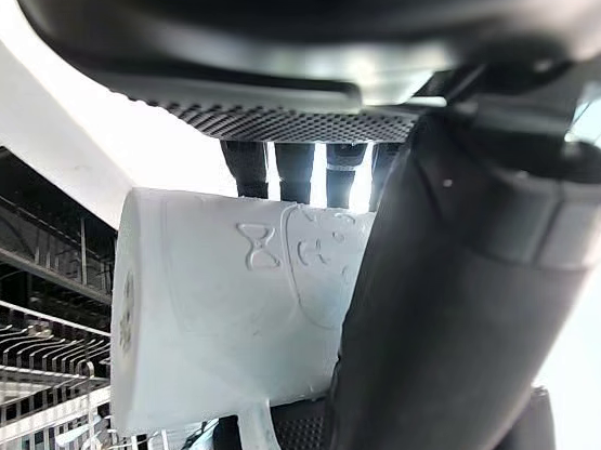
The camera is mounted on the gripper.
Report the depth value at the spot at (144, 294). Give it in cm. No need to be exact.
7 centimeters
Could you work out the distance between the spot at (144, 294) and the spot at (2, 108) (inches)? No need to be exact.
6 inches
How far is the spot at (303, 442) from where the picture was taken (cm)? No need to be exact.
8 centimeters
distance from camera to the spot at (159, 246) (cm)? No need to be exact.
8 centimeters
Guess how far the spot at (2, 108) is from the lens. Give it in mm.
155 millimeters
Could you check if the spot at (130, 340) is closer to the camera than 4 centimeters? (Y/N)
N
